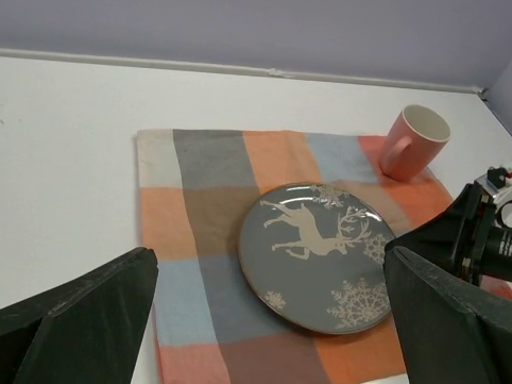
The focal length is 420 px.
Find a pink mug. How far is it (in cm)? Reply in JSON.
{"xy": [419, 133], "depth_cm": 57.3}
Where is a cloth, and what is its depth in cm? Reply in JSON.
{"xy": [227, 353], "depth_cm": 41.1}
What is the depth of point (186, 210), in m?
0.502
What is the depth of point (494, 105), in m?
0.981
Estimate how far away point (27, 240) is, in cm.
42.3
